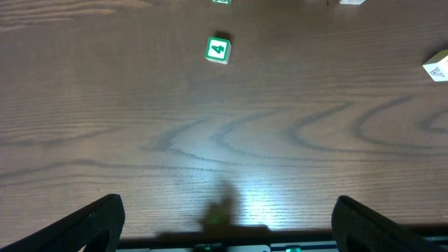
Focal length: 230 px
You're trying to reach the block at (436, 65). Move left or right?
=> Right.
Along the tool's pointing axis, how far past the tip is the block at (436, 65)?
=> 0.231 m.
